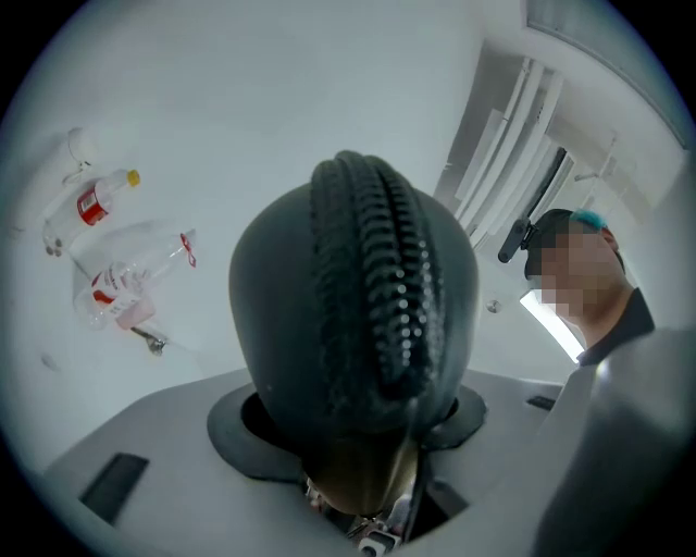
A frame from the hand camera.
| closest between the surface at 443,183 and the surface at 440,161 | surface at 440,161 |
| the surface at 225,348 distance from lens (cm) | 64 |
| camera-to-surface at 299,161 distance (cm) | 40 |
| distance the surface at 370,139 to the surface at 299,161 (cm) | 31 |
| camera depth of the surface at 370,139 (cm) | 50 |
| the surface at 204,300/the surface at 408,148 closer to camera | surface at 204,300 |
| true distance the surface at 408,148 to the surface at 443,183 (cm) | 96 |
